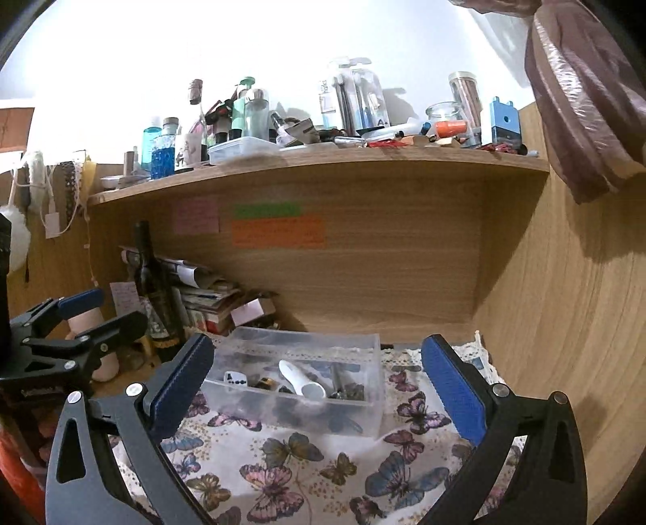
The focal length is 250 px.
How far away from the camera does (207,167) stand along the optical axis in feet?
0.878

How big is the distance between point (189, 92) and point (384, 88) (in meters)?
0.368

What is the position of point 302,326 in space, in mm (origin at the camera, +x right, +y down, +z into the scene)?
(-31, 131, 544)

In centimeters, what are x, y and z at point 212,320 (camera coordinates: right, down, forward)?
(-20.9, 10.6, 46.1)

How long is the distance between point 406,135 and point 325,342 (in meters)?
0.351

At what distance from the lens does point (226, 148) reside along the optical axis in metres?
0.237

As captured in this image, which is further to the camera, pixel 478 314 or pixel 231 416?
pixel 478 314

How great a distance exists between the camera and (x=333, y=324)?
528 millimetres

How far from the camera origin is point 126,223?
46.3cm

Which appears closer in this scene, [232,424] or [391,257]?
[232,424]

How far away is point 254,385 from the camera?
14.92 inches

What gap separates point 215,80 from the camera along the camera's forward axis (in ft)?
1.472

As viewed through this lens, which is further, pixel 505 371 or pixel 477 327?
pixel 477 327

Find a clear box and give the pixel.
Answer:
[365, 412]

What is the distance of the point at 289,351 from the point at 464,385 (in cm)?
42.6

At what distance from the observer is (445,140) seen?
21.9 centimetres

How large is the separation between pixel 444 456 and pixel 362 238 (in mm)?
394

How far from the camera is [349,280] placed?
0.497 meters
